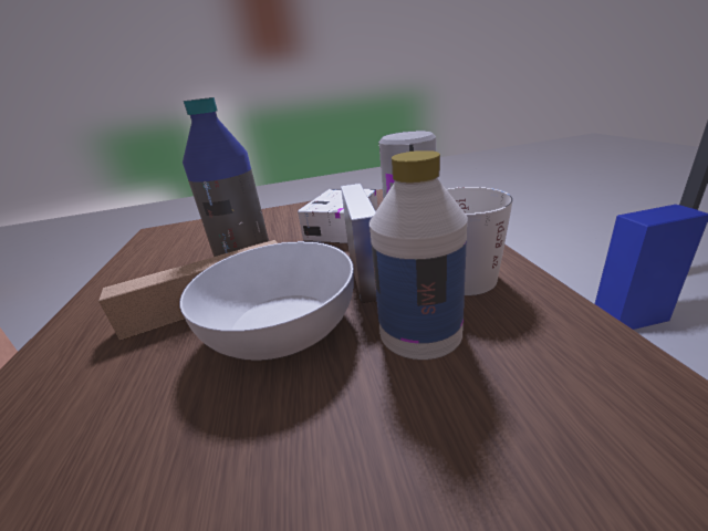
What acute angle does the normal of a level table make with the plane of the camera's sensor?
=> 28 deg
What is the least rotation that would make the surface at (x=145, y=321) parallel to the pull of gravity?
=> 0 deg
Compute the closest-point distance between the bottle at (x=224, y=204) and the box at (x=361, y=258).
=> 10 centimetres
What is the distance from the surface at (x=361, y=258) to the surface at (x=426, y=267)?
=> 10 centimetres
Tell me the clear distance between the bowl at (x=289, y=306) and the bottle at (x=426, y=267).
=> 2 centimetres
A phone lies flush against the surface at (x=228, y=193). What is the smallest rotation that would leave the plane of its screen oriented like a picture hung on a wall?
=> 0 deg
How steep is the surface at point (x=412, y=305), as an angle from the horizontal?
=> 90 deg
